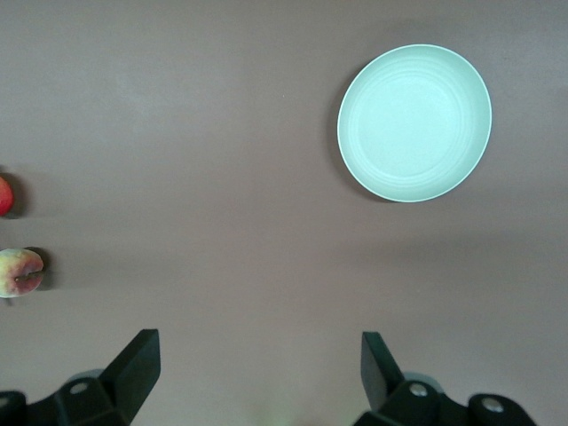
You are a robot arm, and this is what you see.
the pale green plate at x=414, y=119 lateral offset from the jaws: 8 in to the right
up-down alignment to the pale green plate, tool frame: 6 in up
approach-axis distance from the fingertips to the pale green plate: 14 in
